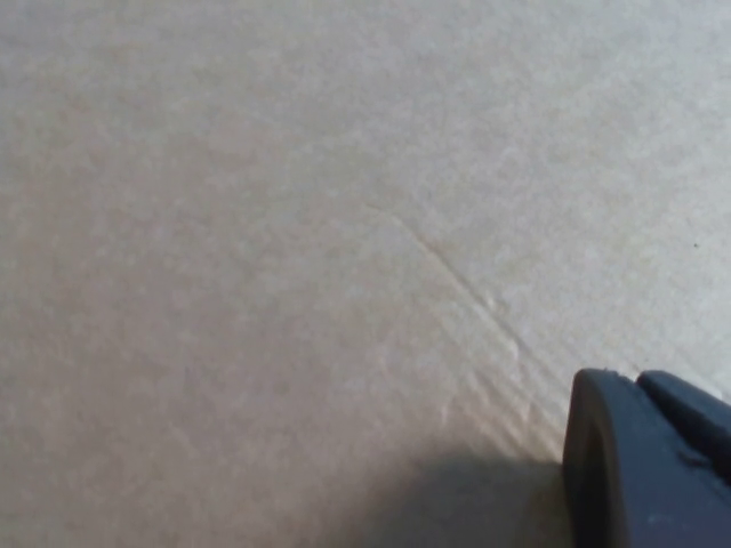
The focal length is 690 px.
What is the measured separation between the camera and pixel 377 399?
12.7cm

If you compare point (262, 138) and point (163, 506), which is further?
point (262, 138)

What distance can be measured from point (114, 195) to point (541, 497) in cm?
10.2

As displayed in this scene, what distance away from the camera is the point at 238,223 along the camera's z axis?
0.143 metres

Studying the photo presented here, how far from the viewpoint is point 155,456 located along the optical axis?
0.385 ft

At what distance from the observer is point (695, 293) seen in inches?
5.74

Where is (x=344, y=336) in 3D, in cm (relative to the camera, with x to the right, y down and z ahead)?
(-0.4, 1.1, 13.3)

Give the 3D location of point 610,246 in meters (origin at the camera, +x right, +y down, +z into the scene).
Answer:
(0.052, -0.008, 0.150)

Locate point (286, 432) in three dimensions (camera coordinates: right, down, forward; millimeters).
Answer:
(-14, 27, 122)

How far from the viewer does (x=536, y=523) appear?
120 mm

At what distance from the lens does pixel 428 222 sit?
0.148 meters

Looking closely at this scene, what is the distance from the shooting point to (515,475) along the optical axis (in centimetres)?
12.4

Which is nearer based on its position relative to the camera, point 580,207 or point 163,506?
point 163,506

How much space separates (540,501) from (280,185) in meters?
0.081

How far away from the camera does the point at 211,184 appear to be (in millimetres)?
147

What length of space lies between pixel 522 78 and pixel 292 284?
8.4 centimetres

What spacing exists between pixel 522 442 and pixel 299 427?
40mm

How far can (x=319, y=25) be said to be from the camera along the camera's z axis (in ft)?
0.584

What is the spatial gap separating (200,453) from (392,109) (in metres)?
0.091

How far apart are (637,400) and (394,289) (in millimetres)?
52
